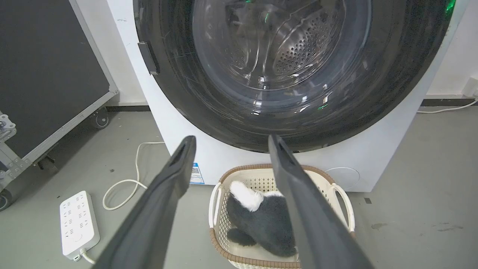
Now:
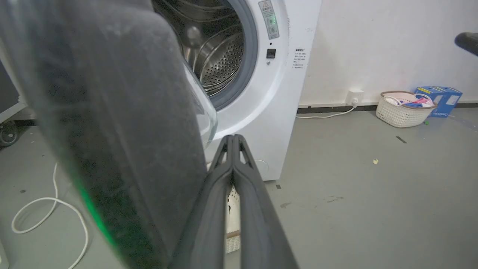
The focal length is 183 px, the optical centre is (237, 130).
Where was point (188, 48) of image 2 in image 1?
[262, 32]
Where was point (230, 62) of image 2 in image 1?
[310, 44]
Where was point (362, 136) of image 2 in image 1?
out of view
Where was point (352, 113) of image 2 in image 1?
[471, 108]
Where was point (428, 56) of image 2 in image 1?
out of view
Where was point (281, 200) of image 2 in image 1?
[372, 219]
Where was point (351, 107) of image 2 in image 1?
[472, 99]
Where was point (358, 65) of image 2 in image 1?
out of view
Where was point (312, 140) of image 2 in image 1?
[412, 142]
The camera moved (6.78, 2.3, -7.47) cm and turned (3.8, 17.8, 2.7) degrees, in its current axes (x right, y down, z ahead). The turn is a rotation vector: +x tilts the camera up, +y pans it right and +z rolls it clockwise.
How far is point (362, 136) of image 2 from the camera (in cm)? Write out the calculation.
In image 1: out of view, so can't triangulate
Depth: about 99.6 cm
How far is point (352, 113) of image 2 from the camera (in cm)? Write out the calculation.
In image 1: (471, 108)
Lens distortion: too large to triangulate
Depth: about 121.6 cm
